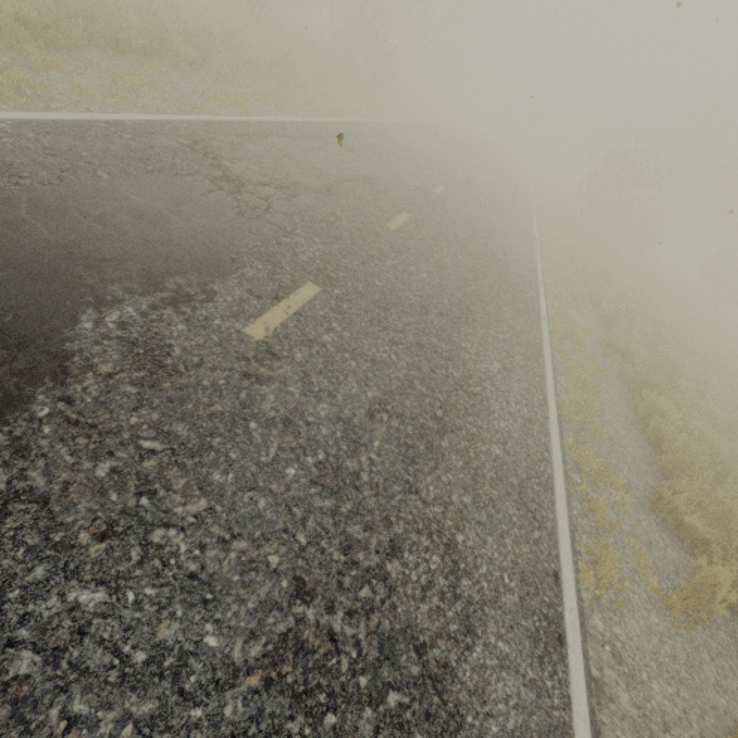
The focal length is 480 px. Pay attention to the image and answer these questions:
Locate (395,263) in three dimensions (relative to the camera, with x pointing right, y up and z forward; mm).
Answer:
(432, 1669, 7448)

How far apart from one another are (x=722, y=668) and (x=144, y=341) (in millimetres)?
6290

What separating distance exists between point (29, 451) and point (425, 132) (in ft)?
72.9

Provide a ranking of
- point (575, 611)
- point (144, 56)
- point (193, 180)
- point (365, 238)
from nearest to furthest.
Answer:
point (575, 611) < point (193, 180) < point (365, 238) < point (144, 56)

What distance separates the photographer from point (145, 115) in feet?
23.1

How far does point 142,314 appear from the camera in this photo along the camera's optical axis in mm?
3918

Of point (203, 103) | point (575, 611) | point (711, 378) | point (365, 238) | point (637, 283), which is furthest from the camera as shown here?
point (637, 283)

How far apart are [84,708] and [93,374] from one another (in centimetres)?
191

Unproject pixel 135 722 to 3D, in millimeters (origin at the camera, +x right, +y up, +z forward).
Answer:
(-976, -1486, 2169)

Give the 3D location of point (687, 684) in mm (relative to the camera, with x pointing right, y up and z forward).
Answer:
(2954, -2909, 4355)

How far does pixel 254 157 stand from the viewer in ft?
25.8

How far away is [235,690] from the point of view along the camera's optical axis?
2421 mm

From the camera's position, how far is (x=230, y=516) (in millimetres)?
3048

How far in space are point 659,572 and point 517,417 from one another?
2358mm

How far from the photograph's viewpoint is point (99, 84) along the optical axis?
7.43 m

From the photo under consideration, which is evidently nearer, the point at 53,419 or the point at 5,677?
the point at 5,677

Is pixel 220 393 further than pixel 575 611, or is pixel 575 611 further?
pixel 575 611

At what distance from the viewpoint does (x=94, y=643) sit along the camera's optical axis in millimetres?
2293

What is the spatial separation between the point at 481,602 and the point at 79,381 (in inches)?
125

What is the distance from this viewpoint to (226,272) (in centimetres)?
493

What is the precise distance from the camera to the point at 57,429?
9.54ft
